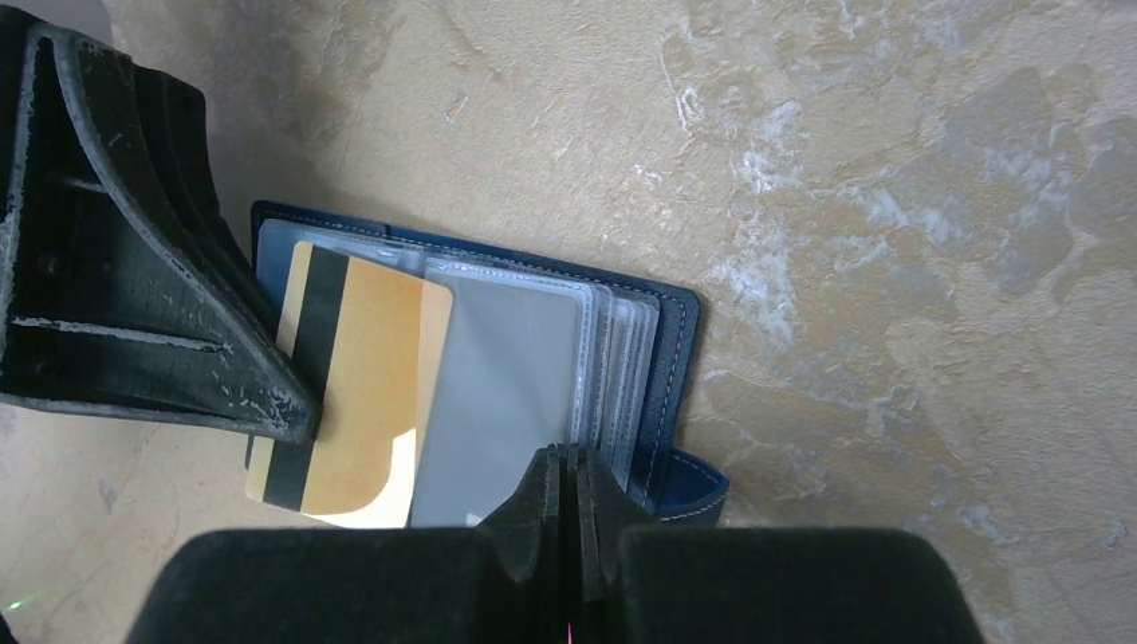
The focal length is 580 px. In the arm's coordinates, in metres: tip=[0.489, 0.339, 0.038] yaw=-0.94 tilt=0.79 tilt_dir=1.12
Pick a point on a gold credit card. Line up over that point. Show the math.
Gold credit card: at (365, 315)
Where the gripper would land: (581, 427)
Gap right in the image ≈ -0.070 m
Gap up in the image ≈ 0.026 m
Image right, in the arm's axes = (cos(yaw), sin(yaw)) = (cos(-0.94), sin(-0.94)) = (0.590, -0.808)
Image up, in the arm's axes = (-sin(yaw), cos(yaw)) = (0.808, 0.590)
Move = gap right × image right + gap up × image up = -0.070 × (0.590, -0.808) + 0.026 × (0.808, 0.590) = (-0.020, 0.072) m
Goal = tip + move = (0.489, 0.339) + (-0.020, 0.072) = (0.469, 0.411) m
Length of the move = √((-0.020)² + 0.072²) = 0.075 m
Lined up before the move (within 0.02 m)? 0.075 ≥ 0.02, so no
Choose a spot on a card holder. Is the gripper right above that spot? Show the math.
Card holder: at (676, 486)
Where the gripper would land: (581, 427)
Gap right in the image ≈ 0.023 m
Gap up in the image ≈ -0.016 m
Image right, in the arm's axes = (cos(yaw), sin(yaw)) = (cos(-0.94), sin(-0.94)) = (0.590, -0.808)
Image up, in the arm's axes = (-sin(yaw), cos(yaw)) = (0.808, 0.590)
Move = gap right × image right + gap up × image up = 0.023 × (0.590, -0.808) + (-0.016) × (0.808, 0.590) = (0.001, -0.028) m
Goal = tip + move = (0.489, 0.339) + (0.001, -0.028) = (0.490, 0.311) m
Length of the move = √(0.001² + (-0.028)²) = 0.028 m
Lined up (within 0.02 m)? 0.028 ≥ 0.02, so no
